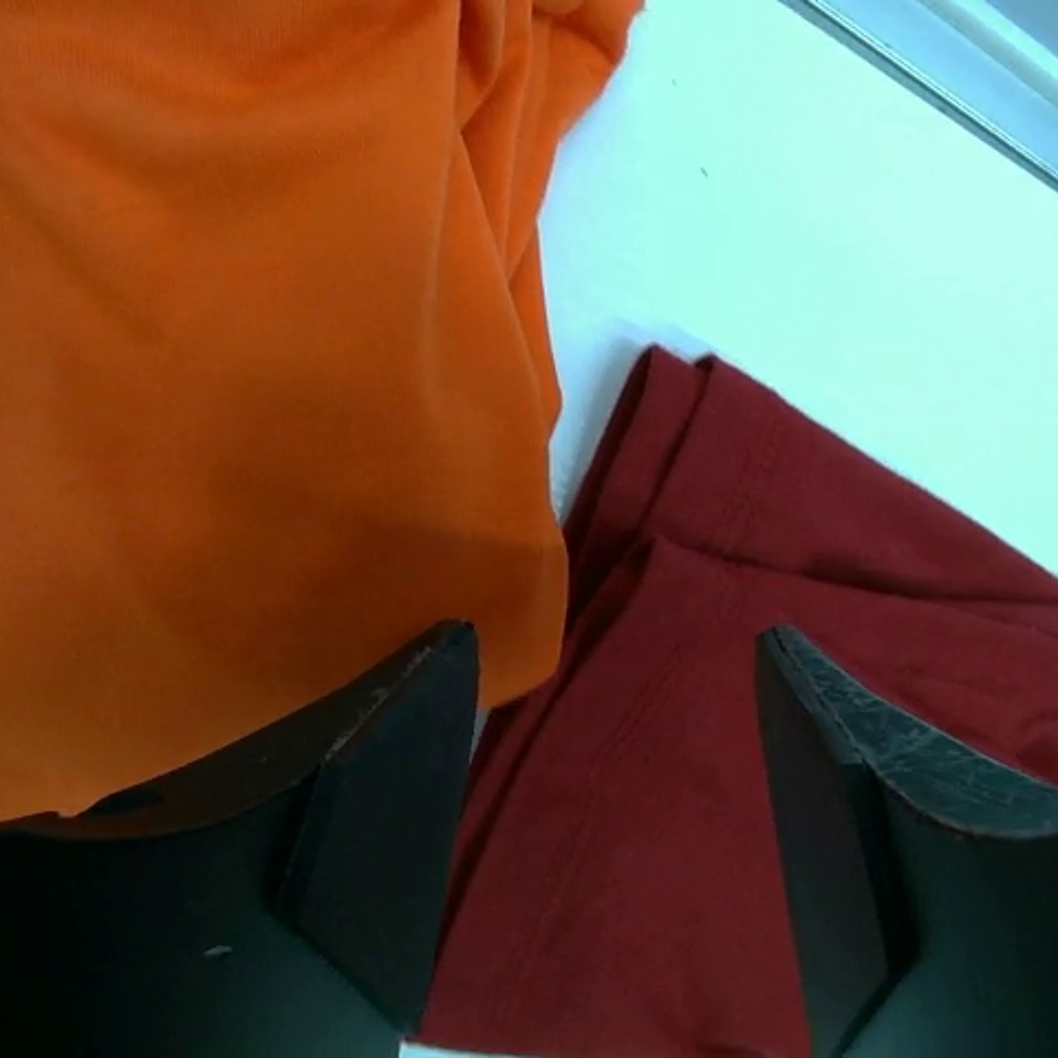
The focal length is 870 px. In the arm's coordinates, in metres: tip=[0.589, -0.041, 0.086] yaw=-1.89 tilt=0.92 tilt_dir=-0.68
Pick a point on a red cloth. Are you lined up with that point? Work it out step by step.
Red cloth: pixel (618, 915)
Spot straight below the gripper: (574, 618)
Error right in the picture ≈ 0.023 m
Error up in the picture ≈ -0.081 m
Picture right, in the arm's axes = (cos(yaw), sin(yaw)) = (cos(-1.89), sin(-1.89)) = (-0.314, -0.949)
Picture up, in the arm's axes = (-sin(yaw), cos(yaw)) = (0.949, -0.314)
Move = error right × picture right + error up × picture up = 0.023 × (-0.314, -0.949) + (-0.081) × (0.949, -0.314) = (-0.084, 0.004) m
Target = tip + move = (0.589, -0.041) + (-0.084, 0.004) = (0.505, -0.037) m
Distance to move = √((-0.084)² + 0.004²) = 0.084 m
Lined up (within 0.02 m)? 0.084 ≥ 0.02, so no
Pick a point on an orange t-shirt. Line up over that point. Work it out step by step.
Orange t-shirt: pixel (252, 391)
Spot straight below the gripper: (574, 618)
Error right in the picture ≈ -0.056 m
Error up in the picture ≈ 0.039 m
Picture right, in the arm's axes = (cos(yaw), sin(yaw)) = (cos(-1.89), sin(-1.89)) = (-0.314, -0.949)
Picture up, in the arm's axes = (-sin(yaw), cos(yaw)) = (0.949, -0.314)
Move = error right × picture right + error up × picture up = -0.056 × (-0.314, -0.949) + 0.039 × (0.949, -0.314) = (0.055, 0.041) m
Target = tip + move = (0.589, -0.041) + (0.055, 0.041) = (0.644, 0.000) m
Distance to move = √(0.055² + 0.041²) = 0.069 m
Lined up before moving (within 0.02 m)? 0.069 ≥ 0.02, so no
